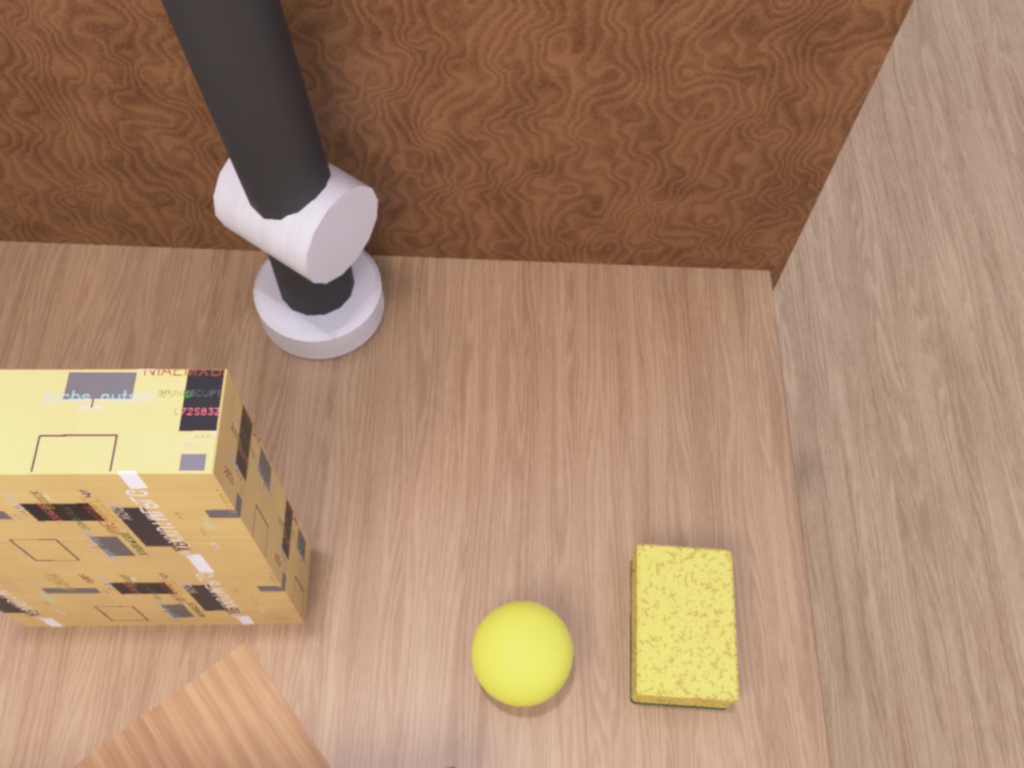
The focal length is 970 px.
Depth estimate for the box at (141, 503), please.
Around 0.470 meters.

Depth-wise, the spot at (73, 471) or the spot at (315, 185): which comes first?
The spot at (73, 471).

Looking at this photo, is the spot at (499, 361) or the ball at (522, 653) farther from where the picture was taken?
The spot at (499, 361).

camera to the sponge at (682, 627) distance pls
Around 0.646 meters.

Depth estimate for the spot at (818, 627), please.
Around 1.470 meters.

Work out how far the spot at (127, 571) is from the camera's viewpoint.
Around 0.563 meters.

